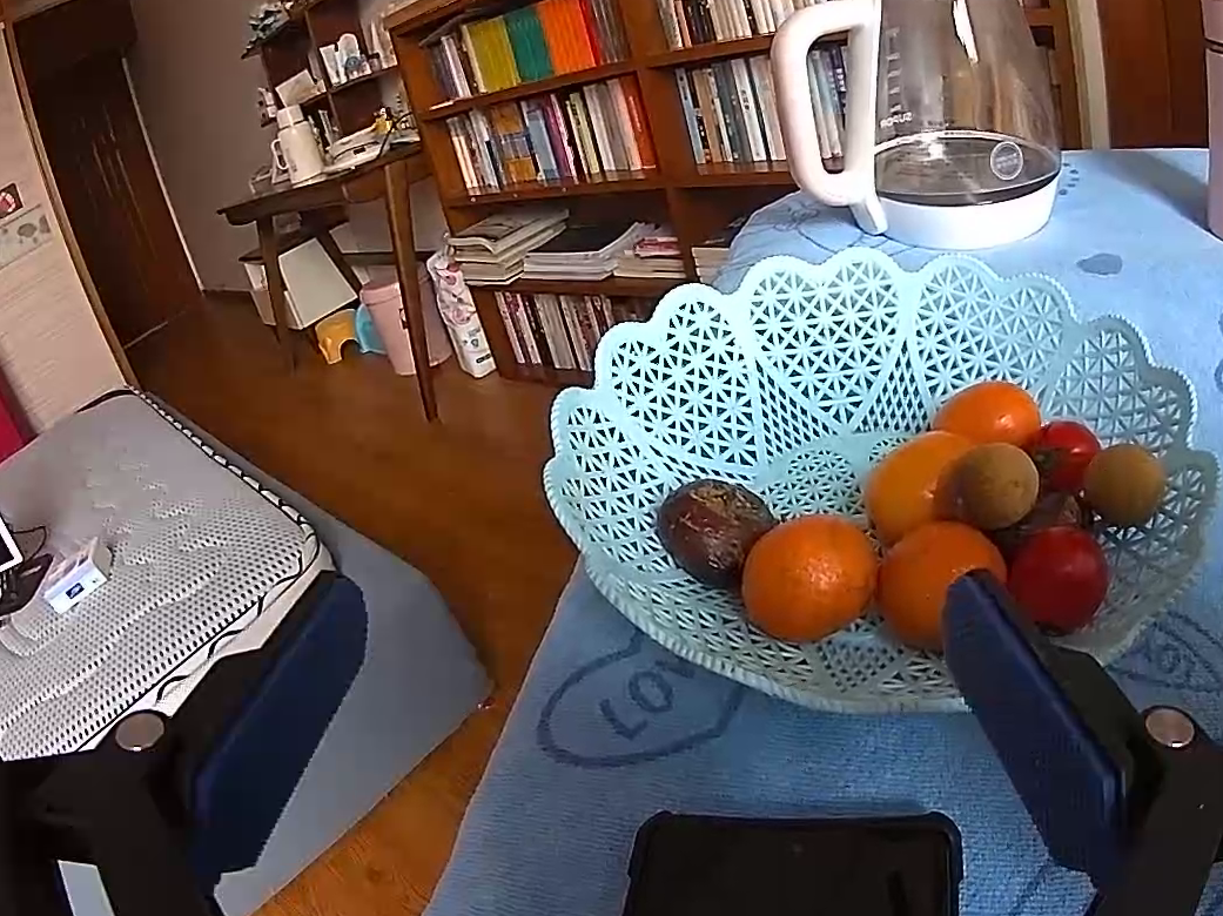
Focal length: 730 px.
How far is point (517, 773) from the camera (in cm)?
18.5
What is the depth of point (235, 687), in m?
0.07
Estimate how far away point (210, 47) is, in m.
3.06
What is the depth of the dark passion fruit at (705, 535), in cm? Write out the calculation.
Actual span ≈ 3.1 cm
Endpoints: (686, 571), (734, 484)
Apparent span = sqrt((734 - 686)^2 + (571 - 484)^2) = 99 px
Distance = focal length * actual span / apparent span = 730 * 3.1 / 99 = 22.9 cm
